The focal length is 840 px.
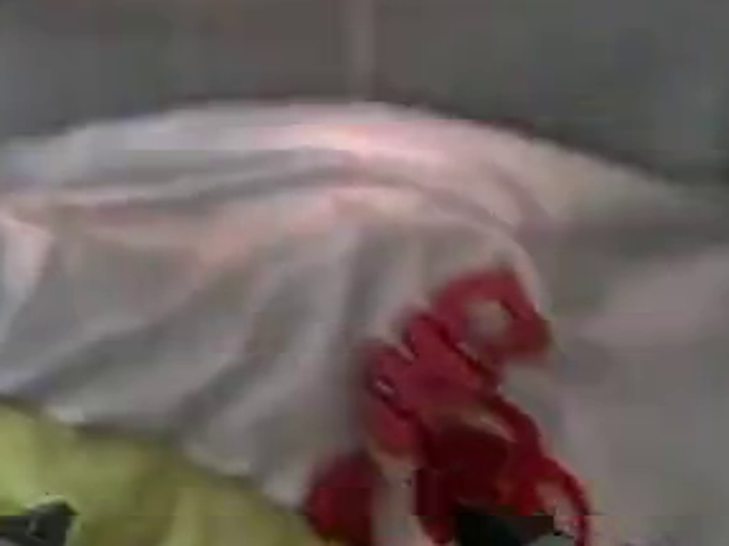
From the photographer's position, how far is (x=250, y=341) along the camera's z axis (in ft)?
1.074

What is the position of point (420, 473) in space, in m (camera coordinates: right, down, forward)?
(0.017, 0.067, 0.292)

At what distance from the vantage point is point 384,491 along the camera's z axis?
0.297 meters

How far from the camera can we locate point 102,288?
346 millimetres

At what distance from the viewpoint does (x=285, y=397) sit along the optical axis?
0.319 metres

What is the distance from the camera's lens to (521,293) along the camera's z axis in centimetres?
29.7

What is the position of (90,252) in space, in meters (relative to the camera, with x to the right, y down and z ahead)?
(-0.118, -0.009, 0.348)

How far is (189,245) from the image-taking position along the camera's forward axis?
0.337 m

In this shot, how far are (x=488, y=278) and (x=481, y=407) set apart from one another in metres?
0.044

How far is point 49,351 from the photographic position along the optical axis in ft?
1.147

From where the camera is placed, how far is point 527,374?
29.2 cm

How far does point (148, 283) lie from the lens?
0.341 metres

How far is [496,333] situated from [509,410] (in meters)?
0.025

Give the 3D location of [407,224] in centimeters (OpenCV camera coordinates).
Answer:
(1.4, -1.8, 31.3)
